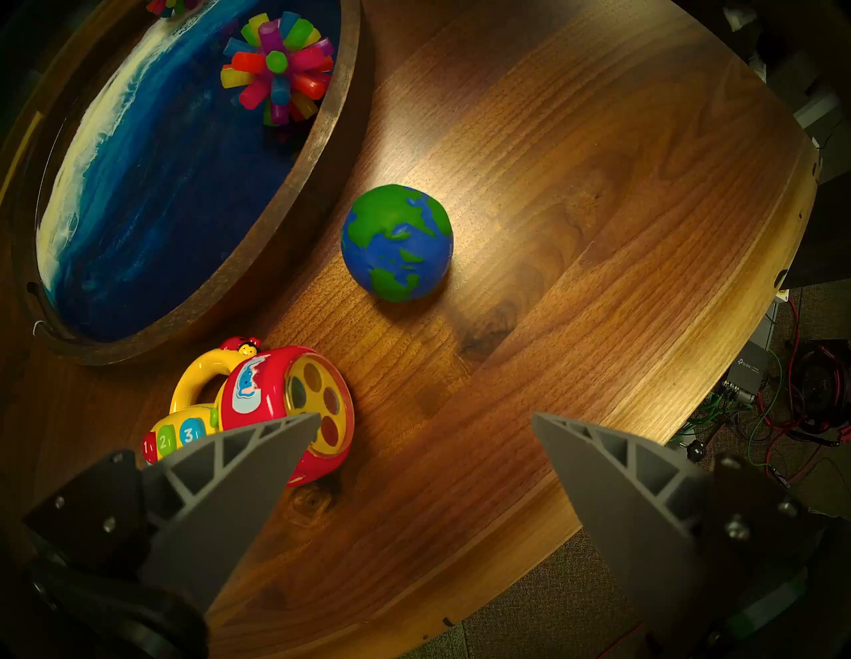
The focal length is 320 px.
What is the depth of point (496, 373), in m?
0.213
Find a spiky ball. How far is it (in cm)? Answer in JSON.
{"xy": [279, 68], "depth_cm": 16.4}
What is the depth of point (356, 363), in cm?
22.1
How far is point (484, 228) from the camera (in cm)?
21.4
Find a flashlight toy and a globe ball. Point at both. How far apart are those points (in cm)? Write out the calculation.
Flashlight toy: pixel (275, 405), depth ≈ 14.7 cm
Globe ball: pixel (396, 243), depth ≈ 15.6 cm
Offset across the image ≈ 9.6 cm
Depth offset = 15.6 − 14.7 = 0.9 cm
Straight-line distance = √(offset across the image² + depth offset²) = √(9.6² + 0.9²) = 9.6 cm
